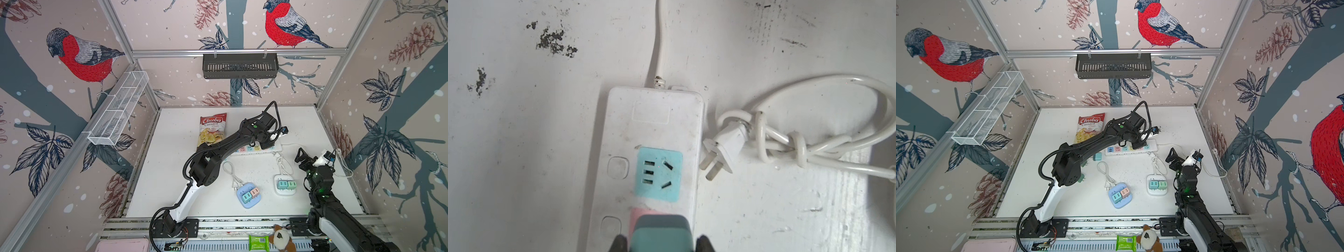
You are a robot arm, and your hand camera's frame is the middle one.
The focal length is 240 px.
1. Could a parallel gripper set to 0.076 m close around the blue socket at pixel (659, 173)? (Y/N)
Y.
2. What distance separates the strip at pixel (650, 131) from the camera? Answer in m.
About 0.182 m.
